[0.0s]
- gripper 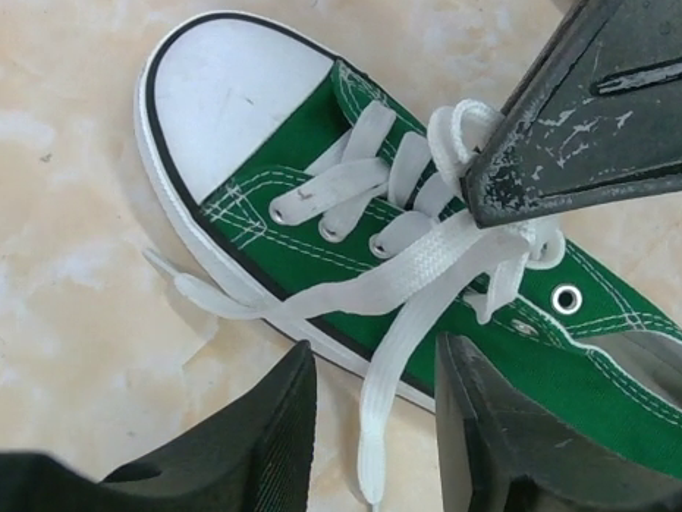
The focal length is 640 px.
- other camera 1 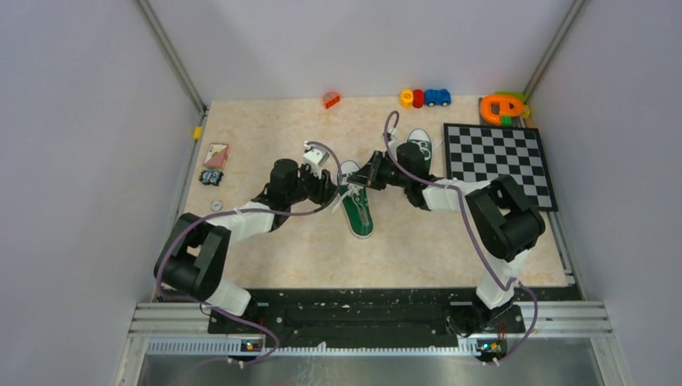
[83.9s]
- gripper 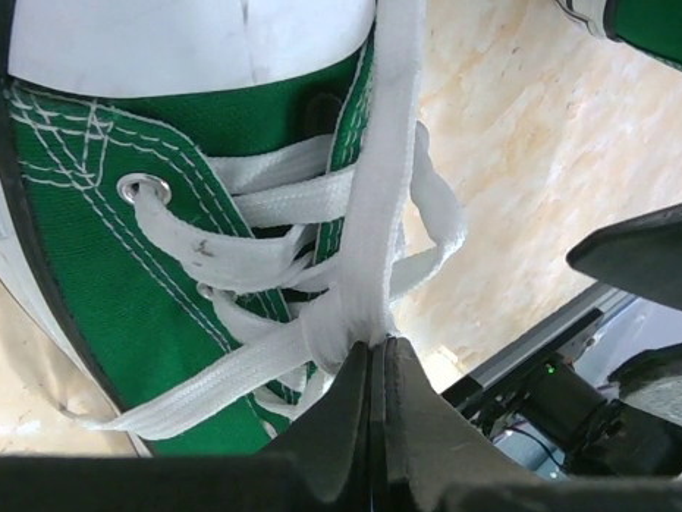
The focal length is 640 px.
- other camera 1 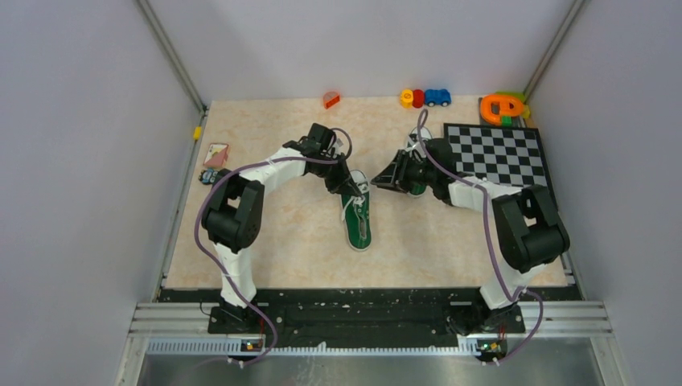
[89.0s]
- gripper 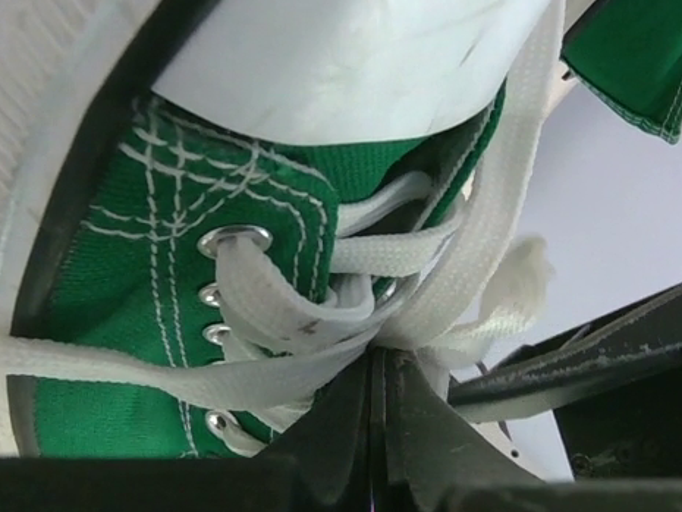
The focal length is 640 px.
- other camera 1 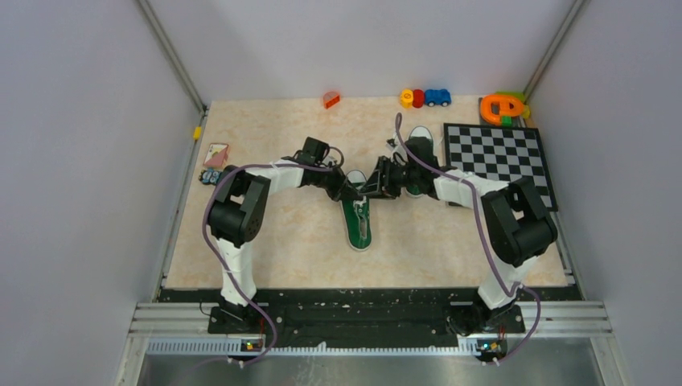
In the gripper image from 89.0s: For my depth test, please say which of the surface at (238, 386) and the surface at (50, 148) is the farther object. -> surface at (238, 386)
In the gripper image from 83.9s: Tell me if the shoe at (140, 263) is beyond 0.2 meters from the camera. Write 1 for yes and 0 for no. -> 0
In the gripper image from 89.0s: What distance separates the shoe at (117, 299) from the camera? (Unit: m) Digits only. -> 0.09
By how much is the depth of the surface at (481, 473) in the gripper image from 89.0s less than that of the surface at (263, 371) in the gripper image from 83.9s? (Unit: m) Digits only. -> 0.07
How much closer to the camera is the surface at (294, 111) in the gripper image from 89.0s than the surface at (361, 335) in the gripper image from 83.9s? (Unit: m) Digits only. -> 0.07
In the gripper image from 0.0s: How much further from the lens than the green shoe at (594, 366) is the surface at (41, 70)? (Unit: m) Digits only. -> 0.05
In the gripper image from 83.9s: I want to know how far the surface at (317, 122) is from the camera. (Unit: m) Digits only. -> 0.13
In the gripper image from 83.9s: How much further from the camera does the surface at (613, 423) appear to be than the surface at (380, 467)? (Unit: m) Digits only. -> 0.41
